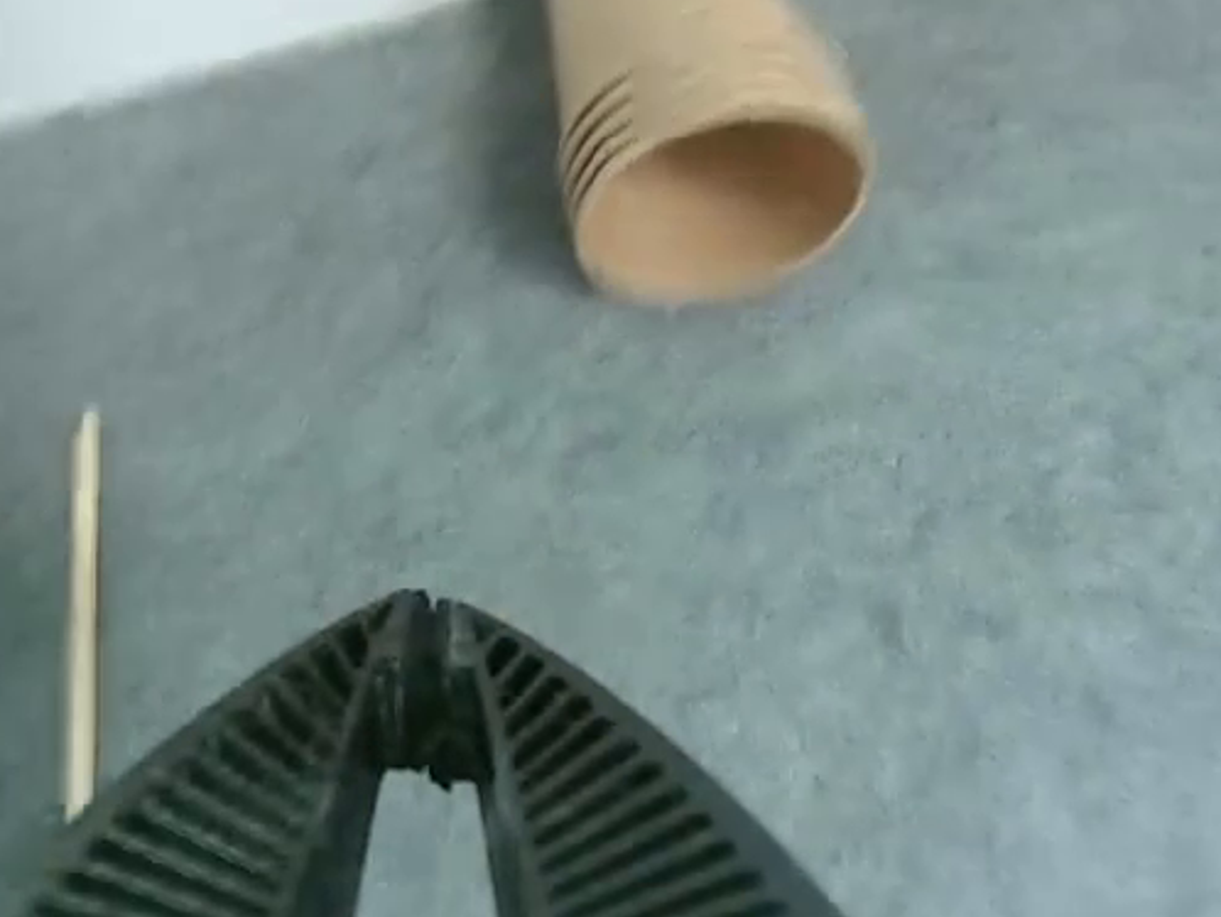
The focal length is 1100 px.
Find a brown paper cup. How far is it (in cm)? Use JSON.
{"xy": [712, 155], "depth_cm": 31.9}
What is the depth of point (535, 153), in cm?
33.8
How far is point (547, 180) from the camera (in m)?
0.334
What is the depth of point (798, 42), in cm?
27.2
